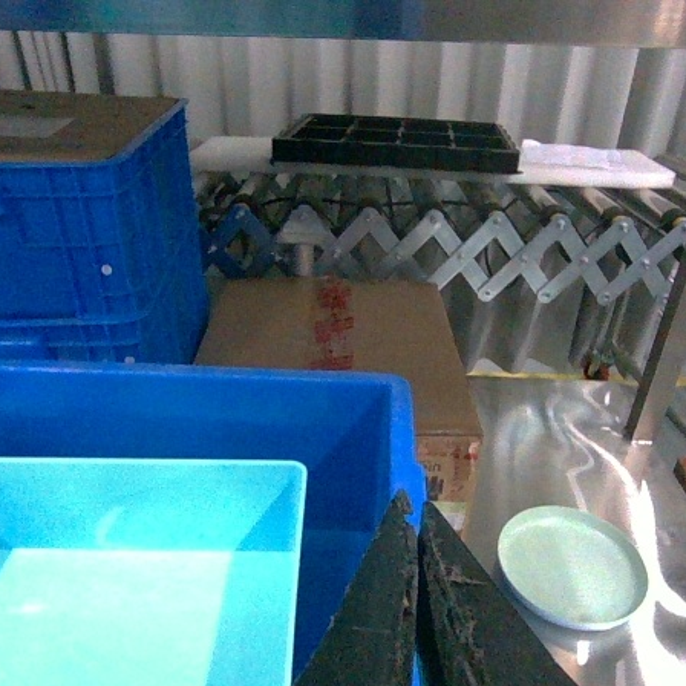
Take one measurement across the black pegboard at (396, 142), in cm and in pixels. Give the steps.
Actual size ≈ 47.3 cm
Opposite edges: (276, 136), (516, 149)
Size in the image = √((516 - 276)² + (149 - 136)²) = 240 px
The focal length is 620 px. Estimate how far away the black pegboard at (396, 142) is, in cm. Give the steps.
Distance = focal length · actual size / size in the image = 620 · 47.3 / 240 = 122.2 cm
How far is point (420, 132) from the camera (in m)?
1.339
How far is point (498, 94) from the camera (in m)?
1.588
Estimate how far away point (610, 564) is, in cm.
81.3
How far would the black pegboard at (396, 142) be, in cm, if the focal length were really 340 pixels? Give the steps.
Distance = focal length · actual size / size in the image = 340 · 47.3 / 240 = 67.0 cm
